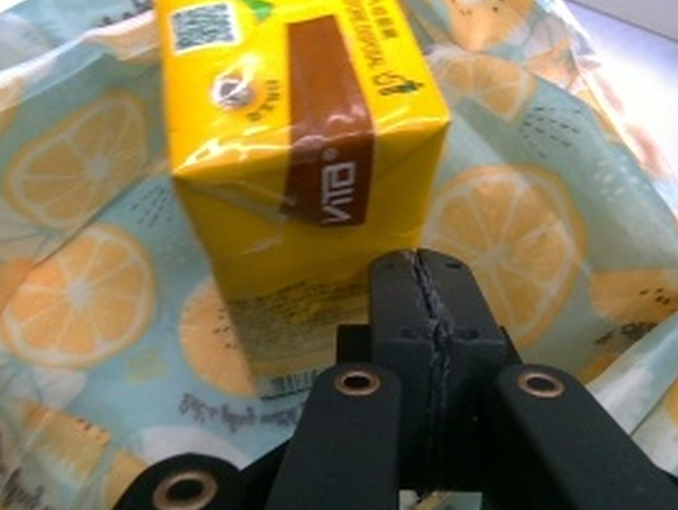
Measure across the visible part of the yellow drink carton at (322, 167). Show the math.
Real span ≈ 3.8 cm
Edges: (175, 181), (437, 157)
Apparent span = √((437 − 175)² + (181 − 157)²) = 263 px
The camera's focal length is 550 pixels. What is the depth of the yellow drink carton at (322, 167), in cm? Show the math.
Distance = focal length × real span / apparent span = 550 × 3.8 / 263 = 7.9 cm
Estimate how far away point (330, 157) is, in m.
0.08
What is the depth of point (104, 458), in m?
0.14
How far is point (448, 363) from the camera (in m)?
0.08
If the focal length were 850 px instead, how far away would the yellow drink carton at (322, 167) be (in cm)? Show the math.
Distance = focal length × real span / apparent span = 850 × 3.8 / 263 = 12.3 cm
